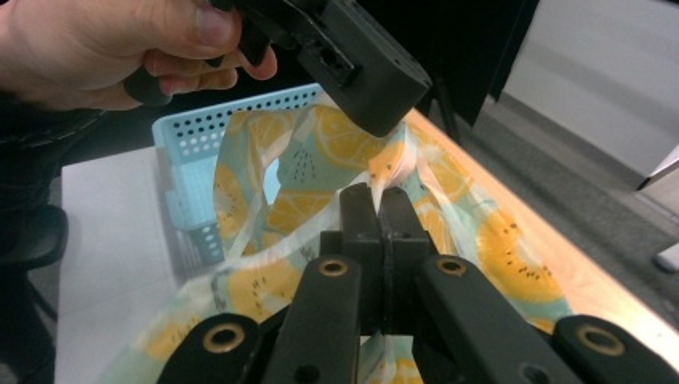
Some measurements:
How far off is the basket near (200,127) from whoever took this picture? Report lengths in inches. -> 20.1 inches
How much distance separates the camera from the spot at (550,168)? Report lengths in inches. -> 61.2 inches
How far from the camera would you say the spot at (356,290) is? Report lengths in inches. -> 2.5 inches
